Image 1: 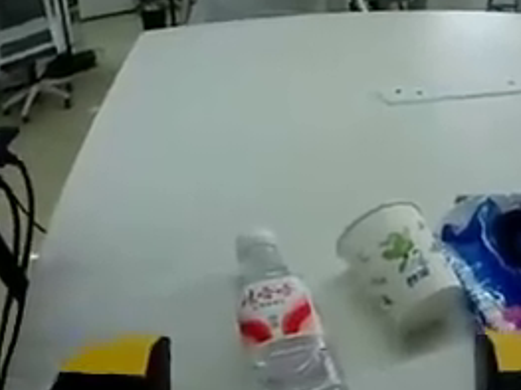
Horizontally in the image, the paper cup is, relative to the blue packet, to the left.
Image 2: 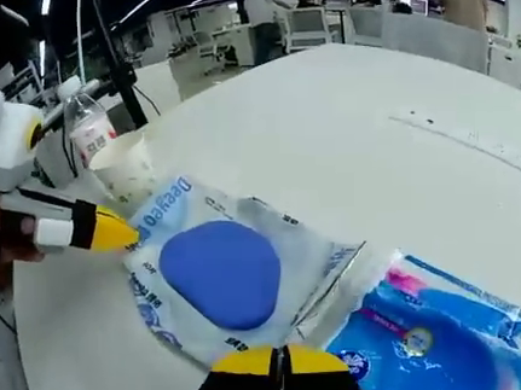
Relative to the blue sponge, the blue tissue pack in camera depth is closer.
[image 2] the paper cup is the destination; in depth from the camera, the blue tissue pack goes farther
